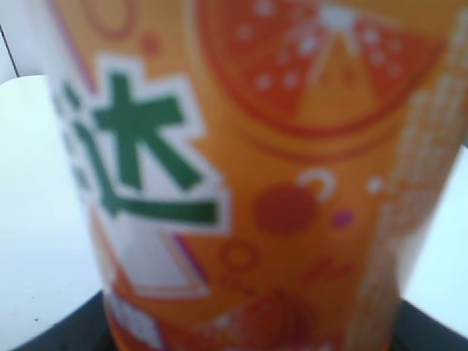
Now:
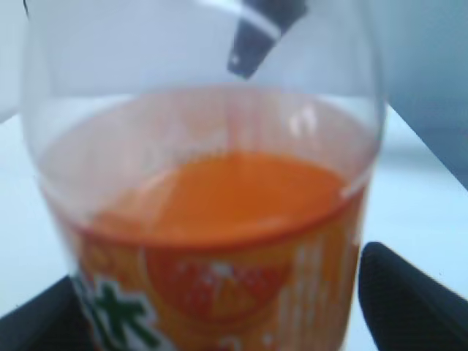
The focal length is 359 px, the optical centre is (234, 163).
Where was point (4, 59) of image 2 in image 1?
out of view
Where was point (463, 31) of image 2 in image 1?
out of view
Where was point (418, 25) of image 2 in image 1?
out of view
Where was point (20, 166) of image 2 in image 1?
out of view
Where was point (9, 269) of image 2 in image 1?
out of view
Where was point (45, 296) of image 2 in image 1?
on the gripper
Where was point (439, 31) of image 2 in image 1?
out of view
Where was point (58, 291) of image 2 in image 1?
on the gripper
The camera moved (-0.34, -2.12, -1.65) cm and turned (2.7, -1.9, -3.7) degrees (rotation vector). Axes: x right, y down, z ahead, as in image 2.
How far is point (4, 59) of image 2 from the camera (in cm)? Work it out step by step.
In image 1: out of view, so can't triangulate
Depth by eye ≈ 59.1 cm
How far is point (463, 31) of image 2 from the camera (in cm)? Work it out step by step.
In image 1: out of view, so can't triangulate
Depth by eye ≈ 56.4 cm
